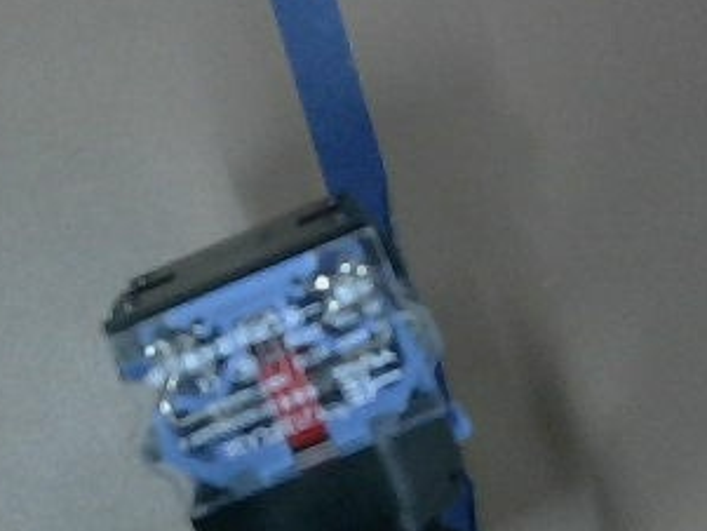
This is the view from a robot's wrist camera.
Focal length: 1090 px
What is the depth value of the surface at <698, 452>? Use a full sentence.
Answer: In this image, the depth of the surface at <698, 452> is roughly 7.3in.
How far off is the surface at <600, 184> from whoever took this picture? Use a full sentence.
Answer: The surface at <600, 184> is at a depth of 7.0in.
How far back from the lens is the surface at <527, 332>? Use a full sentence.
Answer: The depth of the surface at <527, 332> is 7.2in.
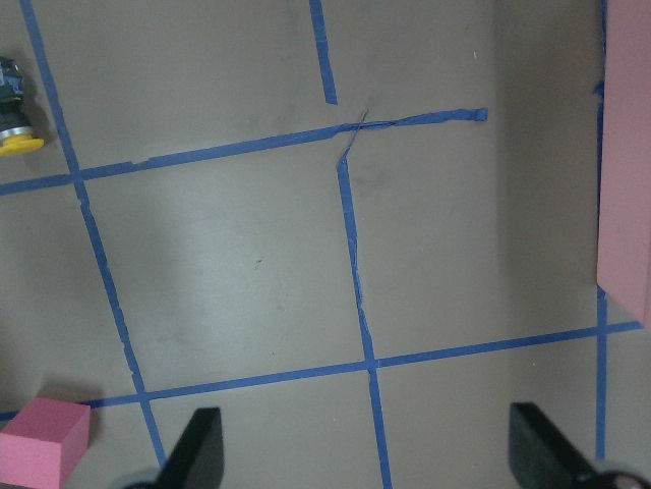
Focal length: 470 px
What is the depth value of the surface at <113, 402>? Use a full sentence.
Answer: In this image, the depth of the surface at <113, 402> is roughly 19.7in.
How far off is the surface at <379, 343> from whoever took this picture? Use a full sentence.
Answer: The surface at <379, 343> is at a depth of 18.9in.
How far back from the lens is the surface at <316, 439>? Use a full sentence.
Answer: The depth of the surface at <316, 439> is 20.2in.
